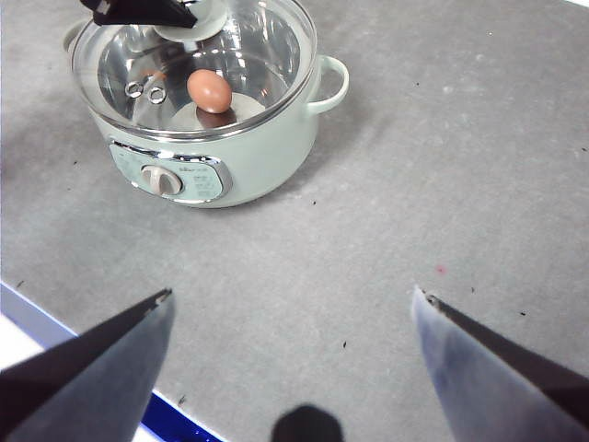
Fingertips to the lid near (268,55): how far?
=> 41.1 centimetres
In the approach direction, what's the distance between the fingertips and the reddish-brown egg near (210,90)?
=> 35.2 centimetres
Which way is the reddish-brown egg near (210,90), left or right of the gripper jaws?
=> Left
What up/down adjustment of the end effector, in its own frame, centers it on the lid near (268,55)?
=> 7.5 centimetres up
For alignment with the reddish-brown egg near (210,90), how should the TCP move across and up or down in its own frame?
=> 9.7 centimetres to the left, 4.0 centimetres up
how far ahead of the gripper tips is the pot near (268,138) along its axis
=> 27.9 centimetres
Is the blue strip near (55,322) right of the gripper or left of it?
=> Left
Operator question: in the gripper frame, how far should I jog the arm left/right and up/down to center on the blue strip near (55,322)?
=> 24.7 centimetres to the left, 17.6 centimetres down
